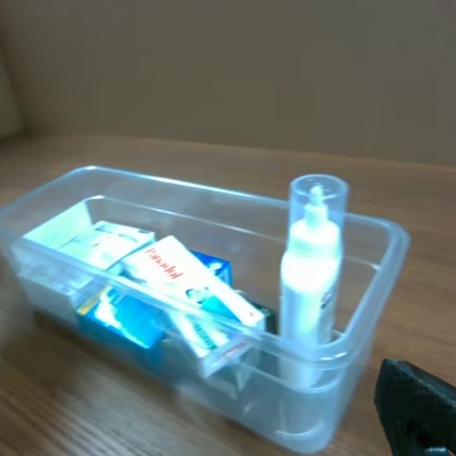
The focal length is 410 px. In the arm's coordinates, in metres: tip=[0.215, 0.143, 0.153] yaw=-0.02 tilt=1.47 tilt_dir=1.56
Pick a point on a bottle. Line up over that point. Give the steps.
Bottle: pixel (310, 298)
Where the gripper would land: below the image
Offset right in the image ≈ 0.058 m
Offset up in the image ≈ 0.114 m
Image right, in the arm's axes = (cos(yaw), sin(yaw)) = (cos(-0.02), sin(-0.02)) = (1.000, -0.020)
Image up, in the arm's axes = (-sin(yaw), cos(yaw)) = (0.020, 1.000)
Move = offset right · image right + offset up · image up = 0.058 · (1.000, -0.020) + 0.114 · (0.020, 1.000) = (0.060, 0.113) m
Target = tip + move = (0.215, 0.143) + (0.060, 0.113) = (0.275, 0.256) m
Length of the move = √(0.060² + 0.113²) = 0.128 m
Lined up already (within 0.02 m)? 0.128 ≥ 0.02, so no
